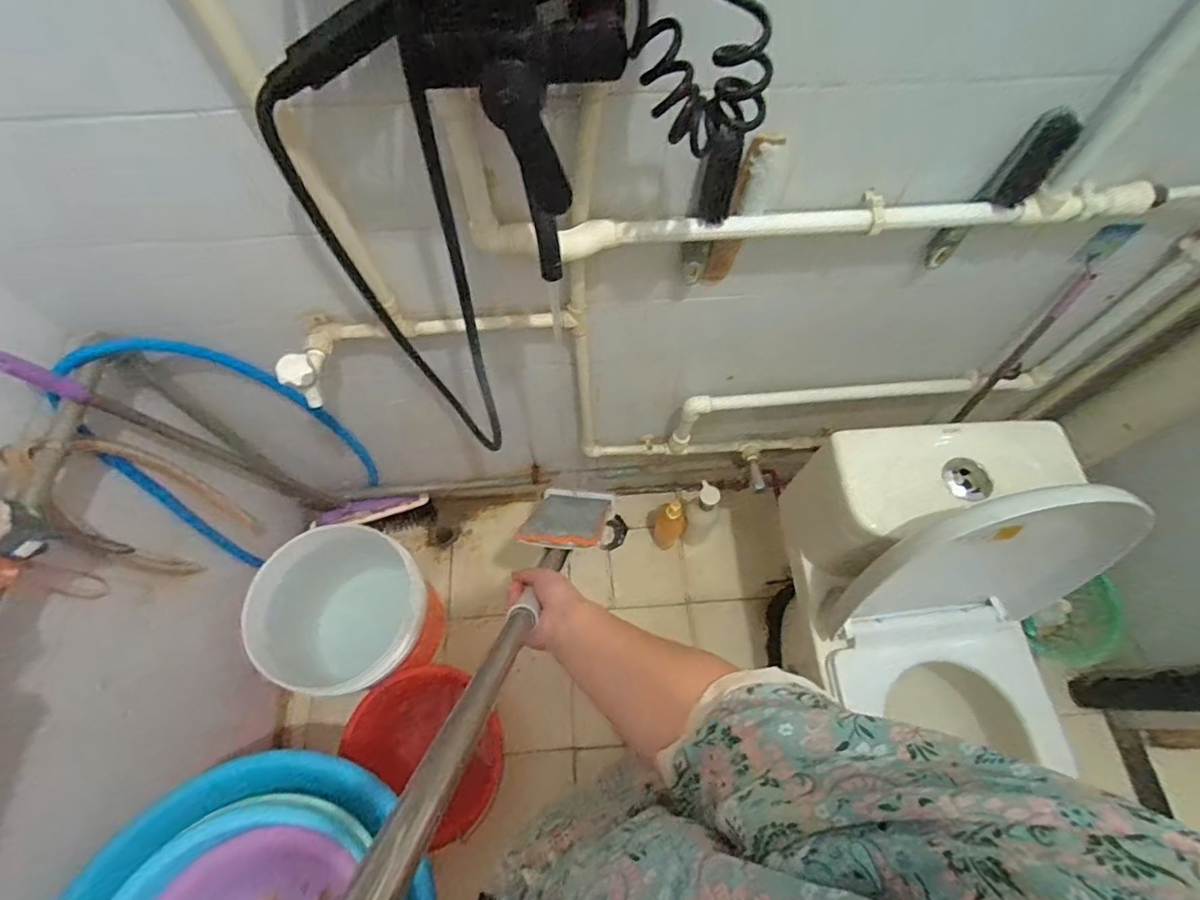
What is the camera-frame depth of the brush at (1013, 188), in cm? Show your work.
Edges: (1075, 113), (934, 269)
True size parallel to the image plane ~ 26.2 cm
Size in pixels = sqrt((1075 - 934)**2 + (269 - 113)**2) = 210 px
Focal length ~ 540 px
Depth = focal length * true size / size in pixels = 540 * 26.2 / 210 = 67.4 cm
